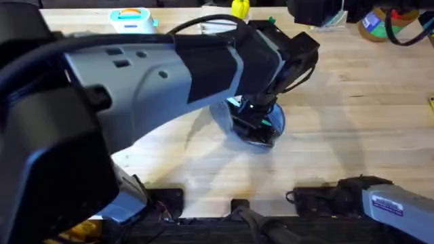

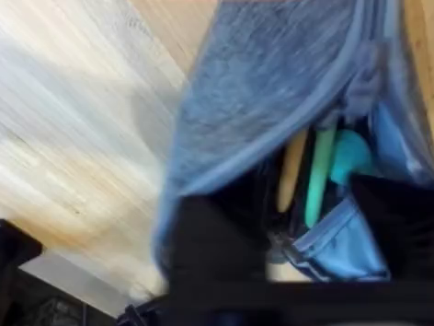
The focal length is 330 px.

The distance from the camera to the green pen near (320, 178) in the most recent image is 19.8 cm.
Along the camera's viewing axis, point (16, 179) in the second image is 23.8 cm out.
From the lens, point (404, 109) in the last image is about 16.4 cm away.
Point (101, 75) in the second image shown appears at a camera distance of 20.3 cm.
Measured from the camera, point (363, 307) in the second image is 10.3 cm away.
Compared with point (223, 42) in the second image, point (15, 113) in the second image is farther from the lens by 3.2 cm.
